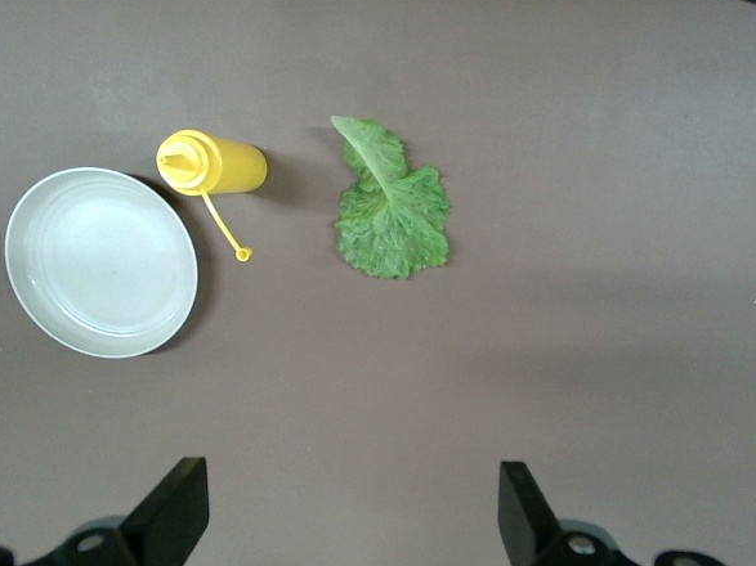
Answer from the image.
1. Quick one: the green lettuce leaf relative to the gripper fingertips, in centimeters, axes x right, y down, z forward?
(1.2, -13.8, 32.2)
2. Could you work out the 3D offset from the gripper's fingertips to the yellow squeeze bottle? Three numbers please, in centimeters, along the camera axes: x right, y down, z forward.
(-12.0, -15.4, 20.5)
